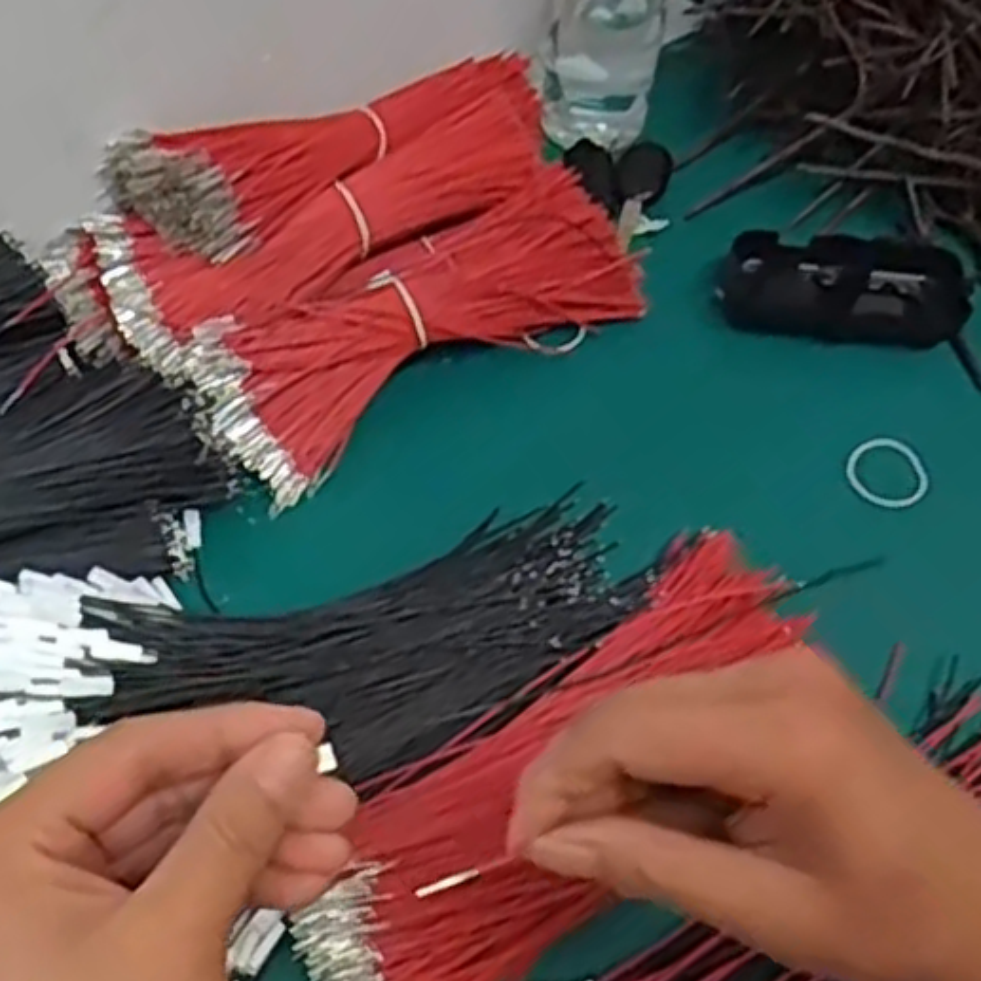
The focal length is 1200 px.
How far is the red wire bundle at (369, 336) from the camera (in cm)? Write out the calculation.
Endpoints: (211, 428), (605, 215)
True size ≈ 21.1 cm
Apparent size = √((605 − 211)² + (428 − 215)²) = 448 px
Distance = focal length × true size ÷ apparent size = 1200 × 21.1 ÷ 448 = 56.5 cm
